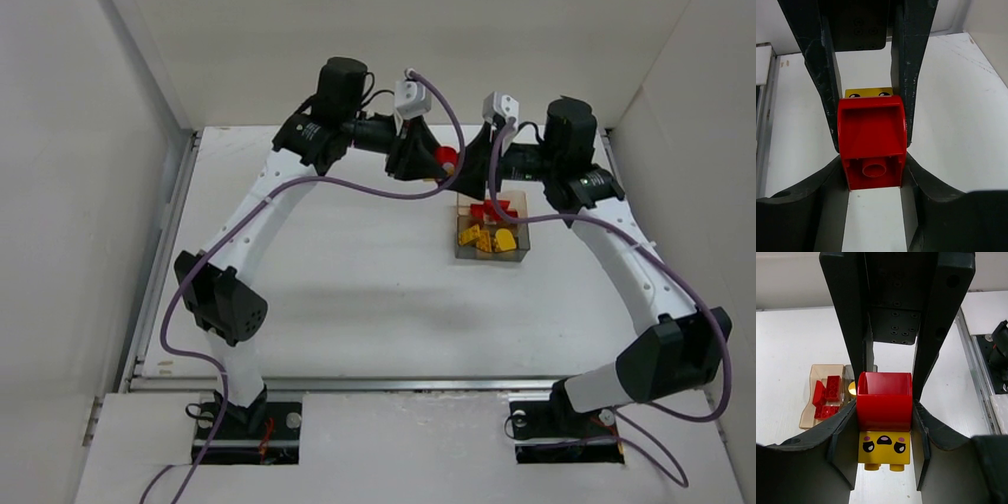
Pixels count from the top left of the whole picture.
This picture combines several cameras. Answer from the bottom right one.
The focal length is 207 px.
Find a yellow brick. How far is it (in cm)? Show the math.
Pixel: (884, 447)
Opposite edges: (858, 447), (910, 448)
Span in the image = √((910 - 858)² + (448 - 447)²) = 52 px
True span ≈ 3.1 cm
Depth = focal length · true span / span in the image = 207 · 3.1 / 52 = 12.3 cm
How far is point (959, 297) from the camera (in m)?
0.12
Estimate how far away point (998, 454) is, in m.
0.03
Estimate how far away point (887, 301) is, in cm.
14.8
